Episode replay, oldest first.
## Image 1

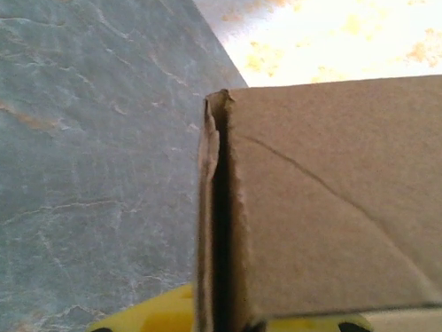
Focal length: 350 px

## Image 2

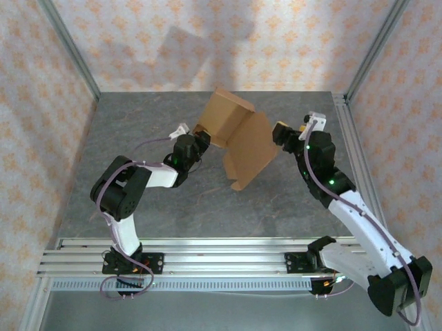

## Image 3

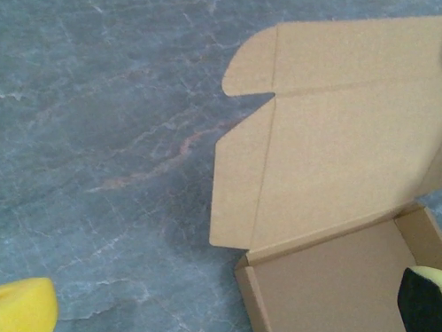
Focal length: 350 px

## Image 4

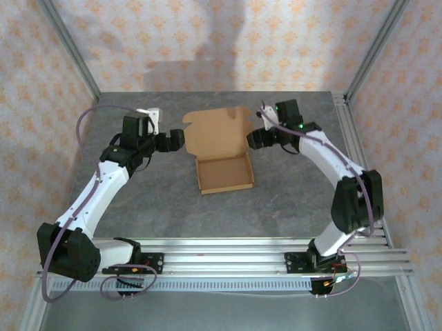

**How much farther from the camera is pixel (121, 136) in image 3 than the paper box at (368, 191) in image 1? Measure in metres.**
0.277 m.

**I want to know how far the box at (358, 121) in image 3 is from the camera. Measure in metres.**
0.246 m.

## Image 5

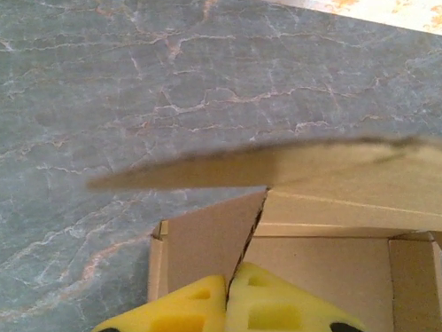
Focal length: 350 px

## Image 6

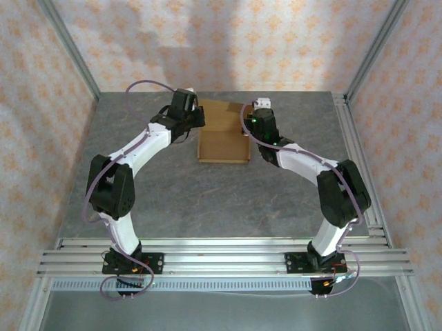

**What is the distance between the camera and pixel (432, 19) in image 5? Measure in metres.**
0.425 m.

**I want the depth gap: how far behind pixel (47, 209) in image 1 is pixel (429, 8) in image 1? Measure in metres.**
0.191 m.

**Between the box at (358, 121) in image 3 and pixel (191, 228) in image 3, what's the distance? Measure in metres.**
0.171 m.

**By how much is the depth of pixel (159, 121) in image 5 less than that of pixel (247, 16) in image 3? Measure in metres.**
0.148 m.

